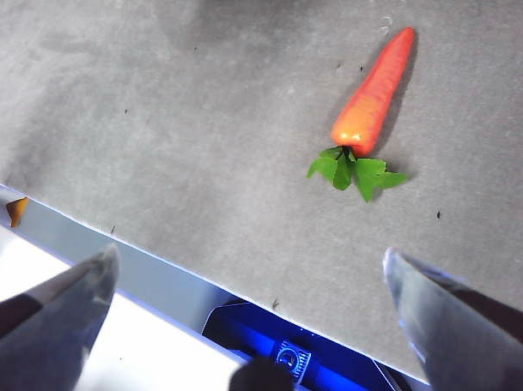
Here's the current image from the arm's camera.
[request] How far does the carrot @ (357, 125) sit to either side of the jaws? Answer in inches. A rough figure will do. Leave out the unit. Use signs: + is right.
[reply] +4
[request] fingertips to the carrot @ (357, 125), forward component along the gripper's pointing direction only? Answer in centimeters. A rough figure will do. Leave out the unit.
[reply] 22
